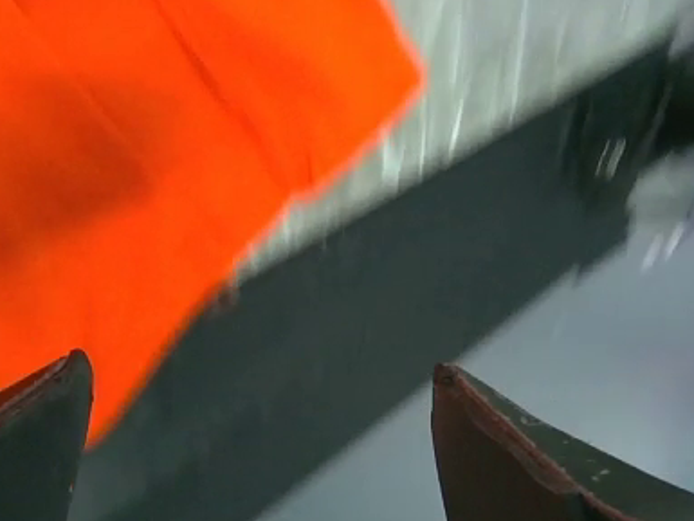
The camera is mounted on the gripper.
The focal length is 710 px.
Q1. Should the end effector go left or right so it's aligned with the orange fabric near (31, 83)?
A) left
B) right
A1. A

